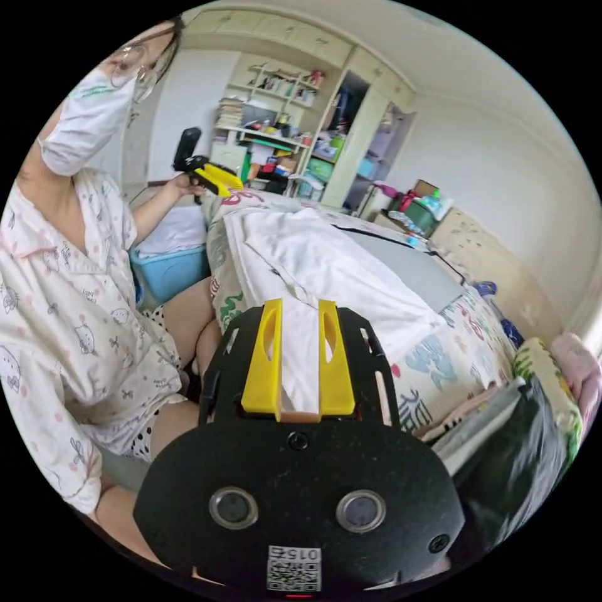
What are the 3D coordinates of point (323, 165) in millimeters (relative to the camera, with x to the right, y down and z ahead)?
(372, -2279, 2357)

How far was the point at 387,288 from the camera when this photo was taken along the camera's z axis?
0.487 meters

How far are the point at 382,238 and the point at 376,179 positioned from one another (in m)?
2.709

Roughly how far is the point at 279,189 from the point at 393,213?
173.1 cm

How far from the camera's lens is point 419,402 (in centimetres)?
26.8

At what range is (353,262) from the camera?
520 mm

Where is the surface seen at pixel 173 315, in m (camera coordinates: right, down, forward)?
(-0.461, 0.036, 0.544)

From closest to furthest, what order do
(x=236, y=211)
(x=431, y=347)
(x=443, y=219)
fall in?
1. (x=431, y=347)
2. (x=236, y=211)
3. (x=443, y=219)

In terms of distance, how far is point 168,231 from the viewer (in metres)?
0.738

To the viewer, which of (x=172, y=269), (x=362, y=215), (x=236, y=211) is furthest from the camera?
(x=362, y=215)

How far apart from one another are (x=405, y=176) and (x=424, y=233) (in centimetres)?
115.4

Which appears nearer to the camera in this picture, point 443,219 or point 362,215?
point 443,219

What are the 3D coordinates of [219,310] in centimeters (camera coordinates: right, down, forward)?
(-22.7, 1.2, 46.2)

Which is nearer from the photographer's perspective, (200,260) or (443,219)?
(200,260)

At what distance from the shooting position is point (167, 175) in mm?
1996

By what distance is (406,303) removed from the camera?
0.467 meters

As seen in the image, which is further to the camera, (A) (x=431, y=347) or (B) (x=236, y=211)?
(B) (x=236, y=211)

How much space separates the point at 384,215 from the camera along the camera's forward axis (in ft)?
6.991

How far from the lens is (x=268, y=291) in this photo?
32.2cm

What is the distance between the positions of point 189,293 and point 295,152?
277.1cm

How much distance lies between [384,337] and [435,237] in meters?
2.626

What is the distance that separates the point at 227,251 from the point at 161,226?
0.672m

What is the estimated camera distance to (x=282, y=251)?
16.93 inches
